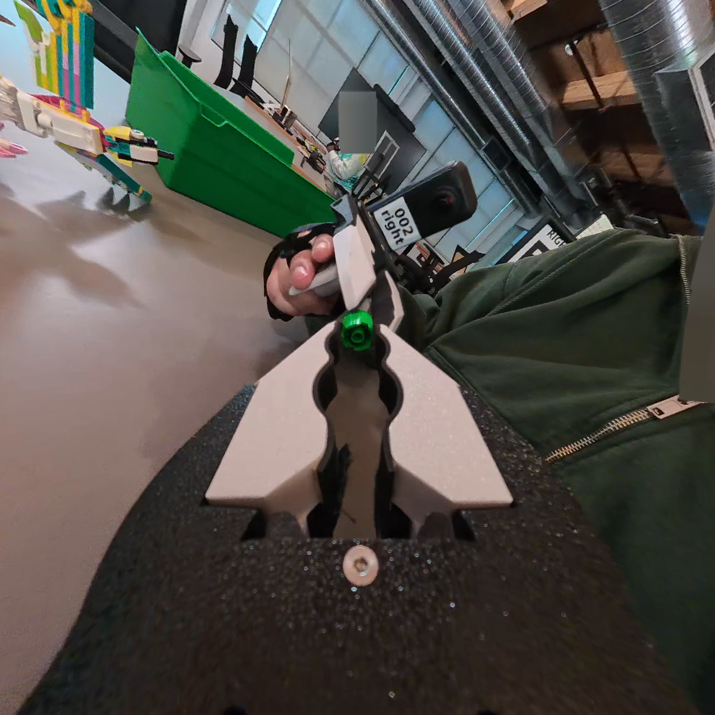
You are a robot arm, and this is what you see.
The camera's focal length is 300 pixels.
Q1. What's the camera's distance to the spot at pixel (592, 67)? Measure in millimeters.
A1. It's about 3443 millimeters away.

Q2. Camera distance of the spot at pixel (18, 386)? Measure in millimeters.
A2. The depth is 132 millimeters.

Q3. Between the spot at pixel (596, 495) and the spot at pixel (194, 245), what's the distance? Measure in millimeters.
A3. 400 millimeters

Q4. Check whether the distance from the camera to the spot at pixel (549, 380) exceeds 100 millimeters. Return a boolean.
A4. true

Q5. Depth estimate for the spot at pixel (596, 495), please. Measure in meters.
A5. Close to 0.19 meters.

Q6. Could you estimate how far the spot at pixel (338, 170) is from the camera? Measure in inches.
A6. I'd say 113 inches.

